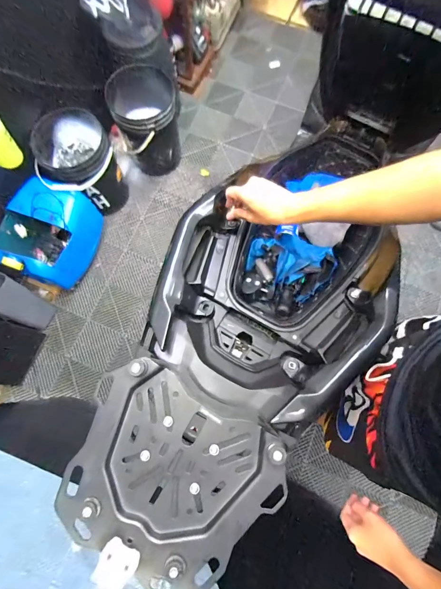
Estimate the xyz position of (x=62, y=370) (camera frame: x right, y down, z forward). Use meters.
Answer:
(-0.752, 0.367, 1.334)

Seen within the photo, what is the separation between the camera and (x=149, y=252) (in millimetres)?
1507

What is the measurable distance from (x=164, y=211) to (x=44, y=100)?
65.7 cm

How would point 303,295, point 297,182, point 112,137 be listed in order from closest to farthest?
point 303,295
point 297,182
point 112,137

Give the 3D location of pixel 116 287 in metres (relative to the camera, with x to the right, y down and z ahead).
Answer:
(-0.533, -0.029, 1.455)

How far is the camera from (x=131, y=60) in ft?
4.505

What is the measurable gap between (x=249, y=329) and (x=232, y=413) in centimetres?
17.8

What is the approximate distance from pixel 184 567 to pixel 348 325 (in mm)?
449

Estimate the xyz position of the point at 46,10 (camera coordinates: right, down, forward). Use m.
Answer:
(-0.676, -1.098, 1.175)

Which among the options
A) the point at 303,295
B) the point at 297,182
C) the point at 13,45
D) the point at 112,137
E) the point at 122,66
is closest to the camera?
the point at 303,295

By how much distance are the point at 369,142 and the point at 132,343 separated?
1.228m

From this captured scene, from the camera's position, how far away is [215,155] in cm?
166.3

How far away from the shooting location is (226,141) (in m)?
1.686

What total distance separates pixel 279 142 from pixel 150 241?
0.936 metres

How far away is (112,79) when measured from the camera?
1.365 m

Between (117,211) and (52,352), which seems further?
(117,211)

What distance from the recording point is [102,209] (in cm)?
147.7

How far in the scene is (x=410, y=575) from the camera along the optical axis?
37.9cm

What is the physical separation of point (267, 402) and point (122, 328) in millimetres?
1111

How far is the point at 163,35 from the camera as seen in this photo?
1.498m

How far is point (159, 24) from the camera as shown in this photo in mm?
1450

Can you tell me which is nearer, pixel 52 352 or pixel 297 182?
pixel 297 182

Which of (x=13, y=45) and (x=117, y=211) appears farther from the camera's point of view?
(x=117, y=211)
